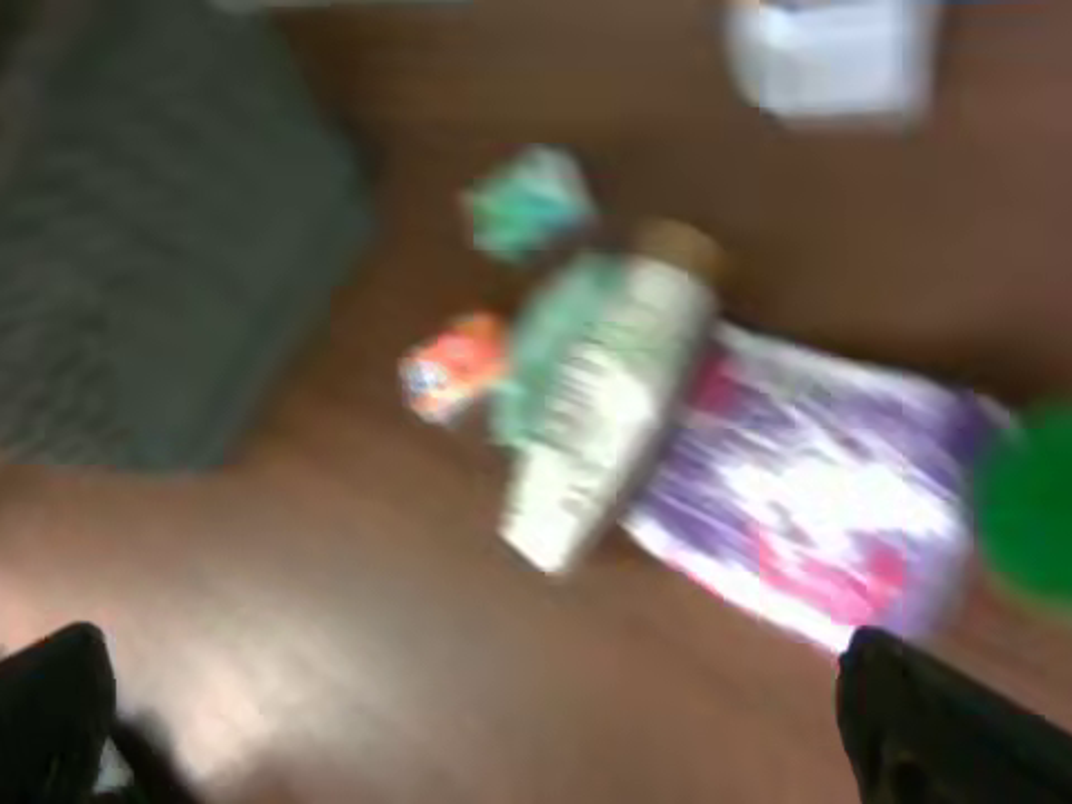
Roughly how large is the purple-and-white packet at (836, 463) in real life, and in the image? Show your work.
Real size: about 12.3 cm
Endpoints: (762, 615), (884, 368)
Apparent size = sqrt((884 - 762)^2 + (615 - 368)^2) = 275 px
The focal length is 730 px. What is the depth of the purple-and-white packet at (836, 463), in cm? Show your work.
Distance = focal length * real size / apparent size = 730 * 12.3 / 275 = 32.7 cm
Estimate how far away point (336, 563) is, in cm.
52.9
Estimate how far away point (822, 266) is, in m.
0.414
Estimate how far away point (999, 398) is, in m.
0.341
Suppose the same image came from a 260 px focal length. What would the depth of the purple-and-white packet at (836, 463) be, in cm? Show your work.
Distance = focal length * real size / apparent size = 260 * 12.3 / 275 = 11.6 cm
